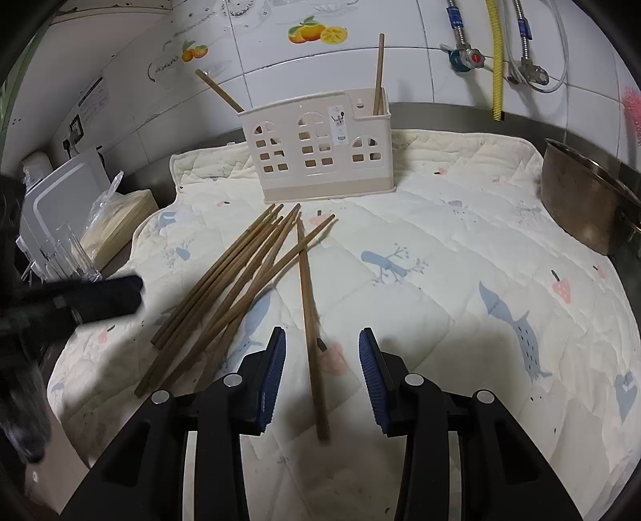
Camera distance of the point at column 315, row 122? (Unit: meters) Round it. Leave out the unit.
0.25
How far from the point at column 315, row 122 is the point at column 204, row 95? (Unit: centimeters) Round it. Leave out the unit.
30
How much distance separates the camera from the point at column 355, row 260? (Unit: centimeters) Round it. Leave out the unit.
22
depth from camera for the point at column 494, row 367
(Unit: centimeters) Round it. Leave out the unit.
12
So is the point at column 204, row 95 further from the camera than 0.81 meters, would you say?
nope
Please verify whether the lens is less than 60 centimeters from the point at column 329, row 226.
yep
